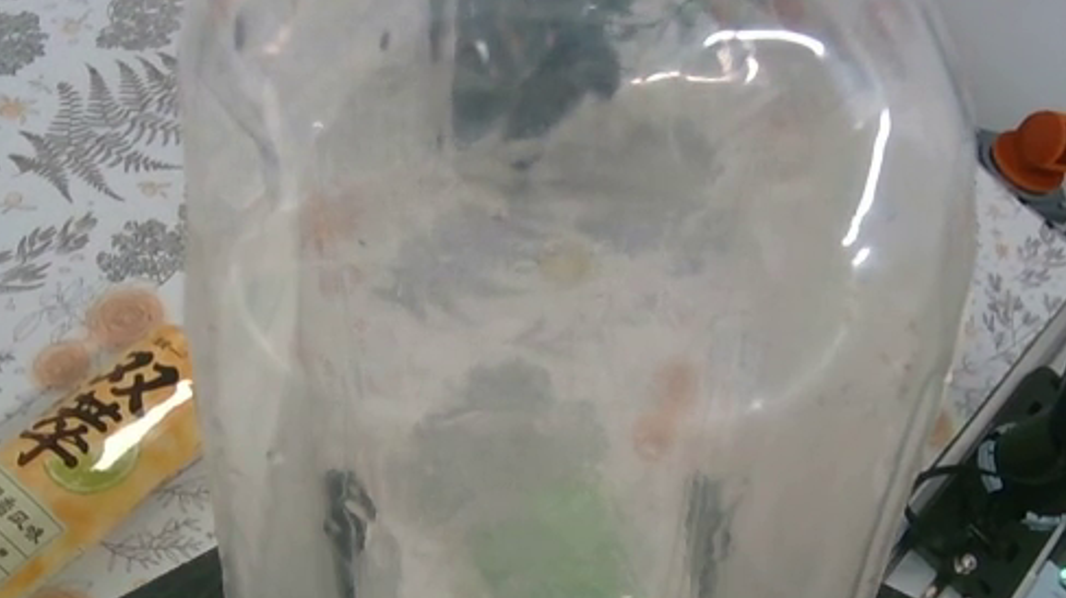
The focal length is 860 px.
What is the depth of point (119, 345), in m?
0.468
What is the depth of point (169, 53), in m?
0.569
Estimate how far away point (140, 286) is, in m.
0.488
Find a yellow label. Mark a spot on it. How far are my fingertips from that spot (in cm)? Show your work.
Where the fingertips would meet: pixel (523, 491), depth ≈ 14.9 cm
Yellow label: pixel (51, 492), depth ≈ 36.9 cm
Forward = object depth - fingertip depth = 36.9 - 14.9 = 22.0 cm
Right of the fingertips ≈ -20.3 cm
Down from the fingertips ≈ 2.8 cm
Total distance = √(forward² + right² + down²) = √(22.0² + (-20.3)² + 2.8²) = 30.1 cm
